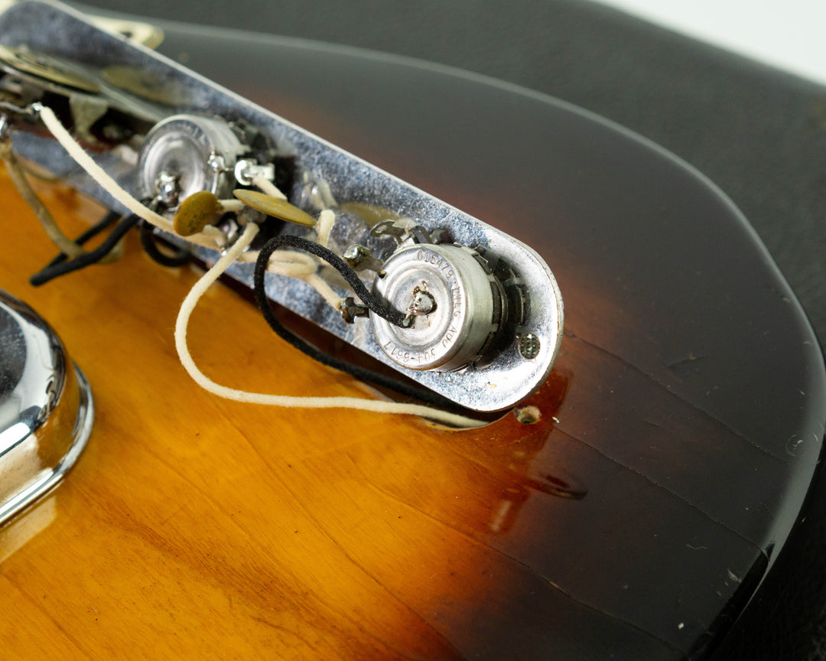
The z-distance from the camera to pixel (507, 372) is 9.0 inches.
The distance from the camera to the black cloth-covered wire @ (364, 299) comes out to 8.9 inches.
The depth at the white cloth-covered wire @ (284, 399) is 9.4 inches.
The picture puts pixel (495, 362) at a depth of 9.0 inches.
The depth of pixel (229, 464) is 9.6 inches.
